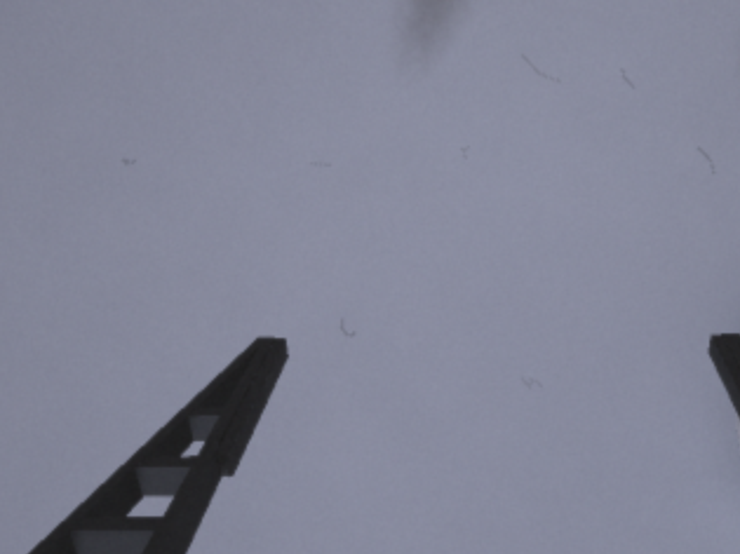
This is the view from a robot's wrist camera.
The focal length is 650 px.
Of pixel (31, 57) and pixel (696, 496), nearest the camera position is pixel (696, 496).
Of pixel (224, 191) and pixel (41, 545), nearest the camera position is pixel (41, 545).
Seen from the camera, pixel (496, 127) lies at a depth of 0.16 m.
